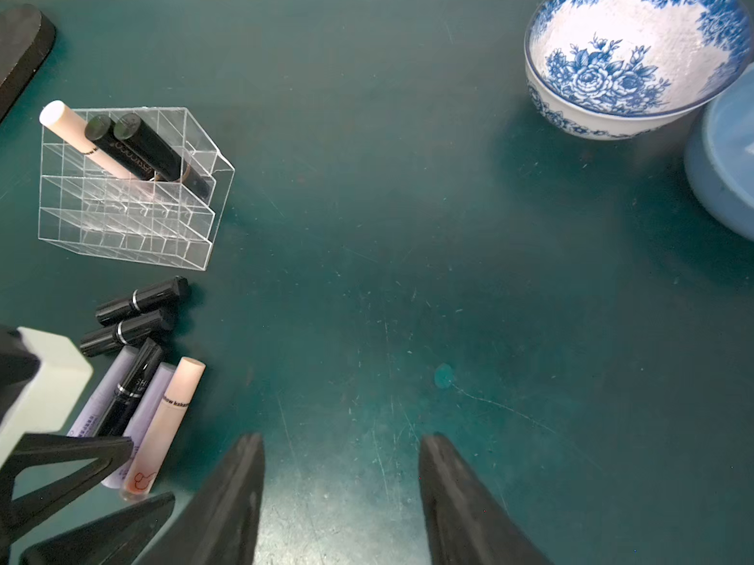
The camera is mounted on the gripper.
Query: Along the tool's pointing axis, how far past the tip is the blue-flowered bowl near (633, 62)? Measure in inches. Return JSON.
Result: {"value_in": 8.4}
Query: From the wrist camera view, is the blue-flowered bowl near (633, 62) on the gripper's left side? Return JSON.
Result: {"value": false}
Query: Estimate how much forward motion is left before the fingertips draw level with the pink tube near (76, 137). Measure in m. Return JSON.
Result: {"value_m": 0.178}
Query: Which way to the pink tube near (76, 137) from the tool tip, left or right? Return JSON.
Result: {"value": "left"}
